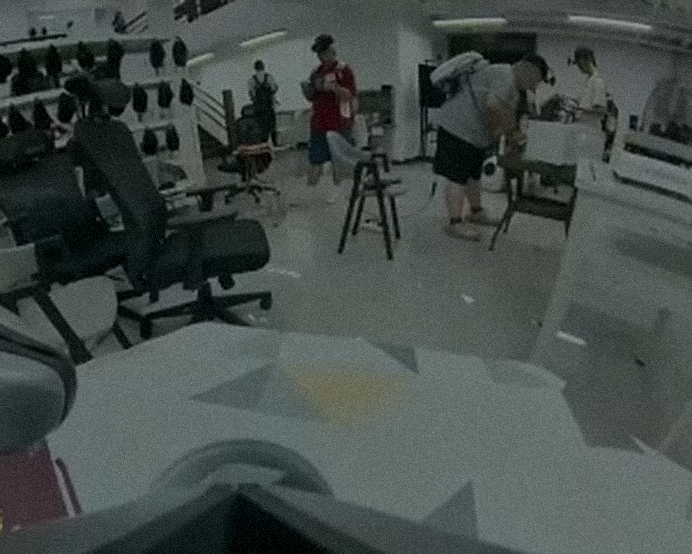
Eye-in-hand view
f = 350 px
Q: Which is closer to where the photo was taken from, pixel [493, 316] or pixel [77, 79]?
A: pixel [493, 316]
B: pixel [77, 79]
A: B
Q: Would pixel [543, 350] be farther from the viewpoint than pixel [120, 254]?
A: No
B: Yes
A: A
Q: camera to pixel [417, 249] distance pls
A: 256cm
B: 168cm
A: A
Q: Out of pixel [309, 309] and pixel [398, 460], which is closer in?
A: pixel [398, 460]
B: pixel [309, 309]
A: A
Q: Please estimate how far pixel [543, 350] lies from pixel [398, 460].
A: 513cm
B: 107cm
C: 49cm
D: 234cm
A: B
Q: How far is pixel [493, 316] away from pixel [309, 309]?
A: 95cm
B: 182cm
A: A
